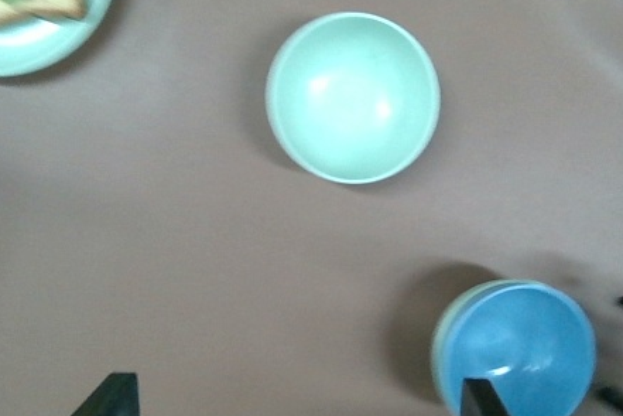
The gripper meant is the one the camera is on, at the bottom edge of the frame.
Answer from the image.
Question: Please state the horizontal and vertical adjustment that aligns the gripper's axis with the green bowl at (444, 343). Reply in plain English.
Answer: The sideways and vertical offset from the gripper's axis to the green bowl at (444, 343) is 10.0 cm to the right and 8.0 cm down.

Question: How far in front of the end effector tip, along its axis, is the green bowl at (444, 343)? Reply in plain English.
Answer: The fingertips would draw level with the green bowl at (444, 343) after a forward move of 28.0 cm.

